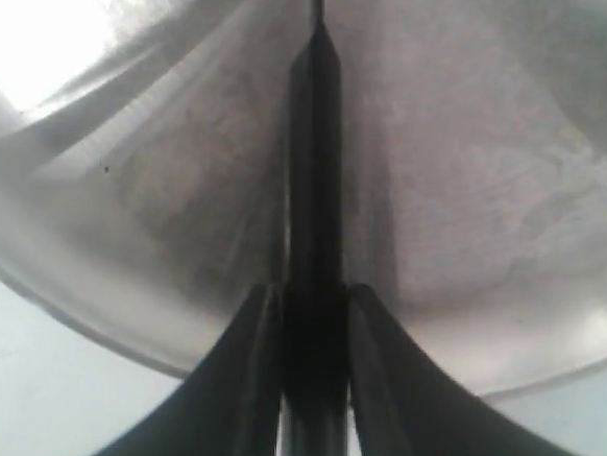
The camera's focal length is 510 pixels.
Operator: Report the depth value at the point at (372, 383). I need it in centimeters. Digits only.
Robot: 8.1
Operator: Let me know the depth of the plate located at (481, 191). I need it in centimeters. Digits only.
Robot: 12.2
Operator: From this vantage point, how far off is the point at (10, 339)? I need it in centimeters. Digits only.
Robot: 13.7
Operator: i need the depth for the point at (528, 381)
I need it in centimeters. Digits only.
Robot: 13.6
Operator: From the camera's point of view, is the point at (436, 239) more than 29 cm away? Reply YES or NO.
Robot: NO
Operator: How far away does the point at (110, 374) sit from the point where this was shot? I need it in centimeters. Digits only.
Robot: 13.9
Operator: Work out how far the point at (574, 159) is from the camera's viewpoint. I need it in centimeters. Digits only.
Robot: 12.0
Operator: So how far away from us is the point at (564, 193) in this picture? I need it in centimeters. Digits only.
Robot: 12.2
